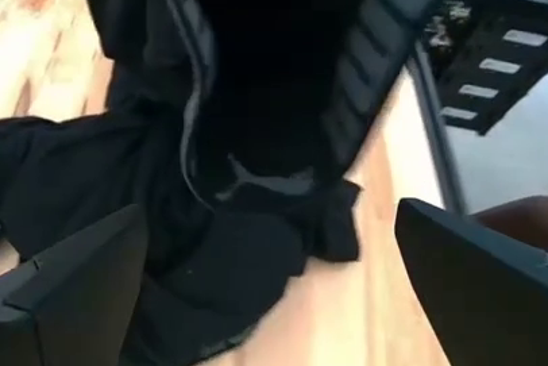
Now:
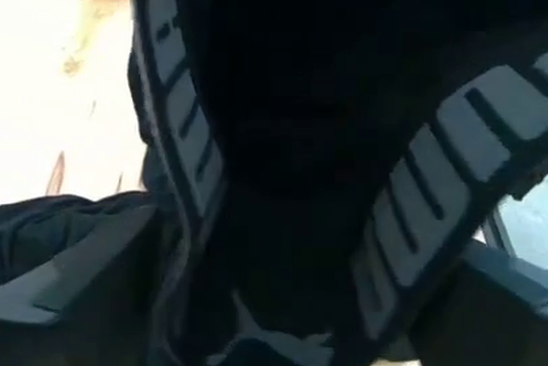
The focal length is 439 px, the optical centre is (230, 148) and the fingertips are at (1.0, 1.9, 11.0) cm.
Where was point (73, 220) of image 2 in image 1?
[36, 136]
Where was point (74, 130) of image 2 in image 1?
[39, 58]
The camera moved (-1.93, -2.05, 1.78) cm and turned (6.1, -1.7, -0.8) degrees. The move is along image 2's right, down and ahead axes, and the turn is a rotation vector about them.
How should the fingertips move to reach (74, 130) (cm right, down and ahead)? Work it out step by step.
Match in image 1: (39, 58)
Lens distortion: small
Corrected for the turn = (39, 58) rotated by (-6.1, 1.7, 0.8) degrees = (58, 104)
Shift in y = 104 − 130 = -26 px
Pixels from centre = 104 − 148 = -44 px
Depth = (focal length × move down − pixels from centre × move ahead) / shift = (439 × (-2.05) − (-44) × 1.78) / (-26) = (-899.95 − (-78.32)) / (-26) = -821.63 / (-26) = 31.6 cm
Right of the camera = (x − centre x) × depth / focal length = (74 − 230) × 31.6 / 439 = -11.2 cm
Down from the camera = (y − centre y) × depth / focal length = (130 − 148) × 31.6 / 439 = -1.3 cm
Offset = (right, down, depth) − fingertips = (-11.2, -1.3, 31.6) − (1.0, 1.9, 11.0) = (-12.2, -3.2, 20.6) cm
Between the fingers? no
